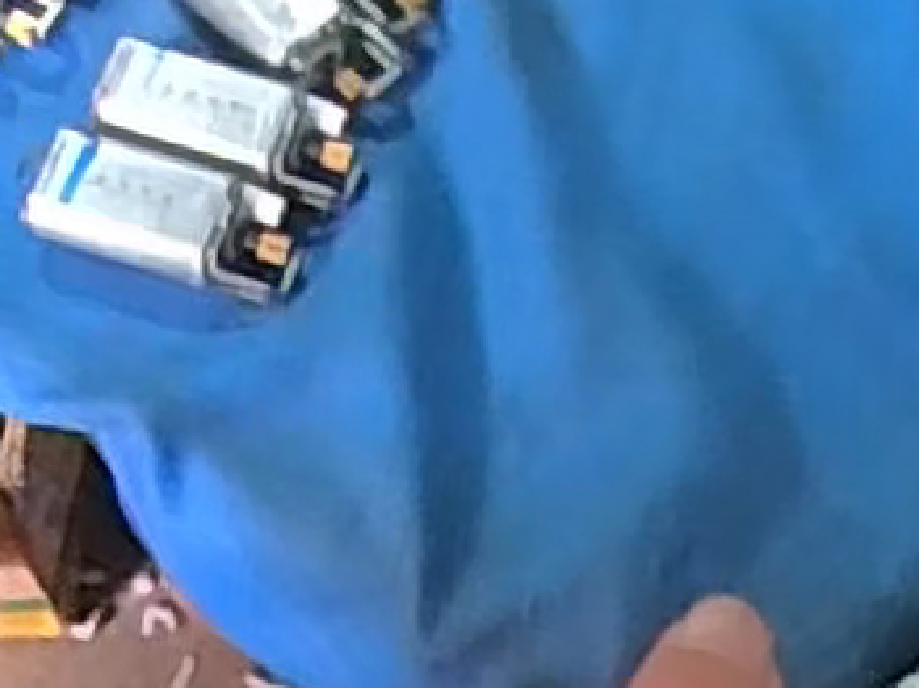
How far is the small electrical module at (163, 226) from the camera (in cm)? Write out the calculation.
Edges: (33, 175), (303, 259)
Actual span: about 4.8 cm
Apparent span = sqrt((303 - 33)^2 + (259 - 175)^2) = 283 px
Focal length: about 1970 px
Distance from the camera = focal length * actual span / apparent span = 1970 * 4.8 / 283 = 33.4 cm
